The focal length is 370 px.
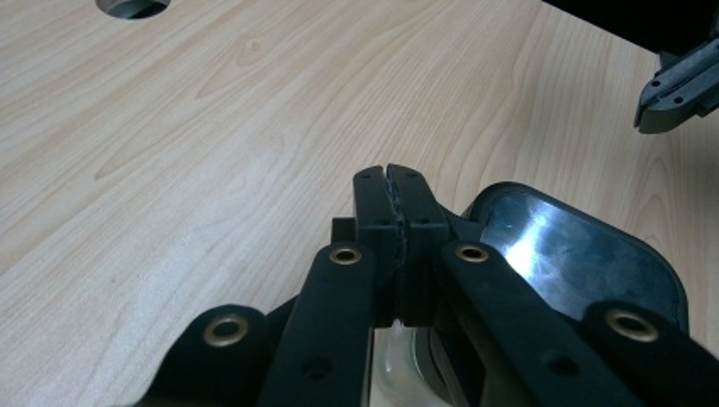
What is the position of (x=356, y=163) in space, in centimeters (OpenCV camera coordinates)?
(-0.2, -2.5, 23.1)

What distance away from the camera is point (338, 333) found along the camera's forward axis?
57mm

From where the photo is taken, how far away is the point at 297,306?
0.063m

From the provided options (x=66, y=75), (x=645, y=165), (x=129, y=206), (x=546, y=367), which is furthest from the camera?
(x=645, y=165)

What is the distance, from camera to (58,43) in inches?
9.36

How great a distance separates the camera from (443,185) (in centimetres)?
23.4

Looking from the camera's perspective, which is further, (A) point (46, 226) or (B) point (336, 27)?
(B) point (336, 27)

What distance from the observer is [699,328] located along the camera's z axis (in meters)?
0.213

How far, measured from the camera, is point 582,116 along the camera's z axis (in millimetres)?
289

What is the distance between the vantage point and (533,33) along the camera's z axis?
33.5 cm

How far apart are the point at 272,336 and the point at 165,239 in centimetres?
15.0

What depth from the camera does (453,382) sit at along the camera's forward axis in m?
0.072

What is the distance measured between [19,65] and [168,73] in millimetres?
85

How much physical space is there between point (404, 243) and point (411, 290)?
0.038ft

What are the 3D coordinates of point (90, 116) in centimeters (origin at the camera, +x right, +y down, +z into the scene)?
(-15.9, -5.2, 21.6)

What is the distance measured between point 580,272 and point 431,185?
125mm

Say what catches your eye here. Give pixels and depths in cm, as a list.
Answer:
- glossy black lid [575,250]: 11.8 cm

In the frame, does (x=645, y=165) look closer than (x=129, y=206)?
No
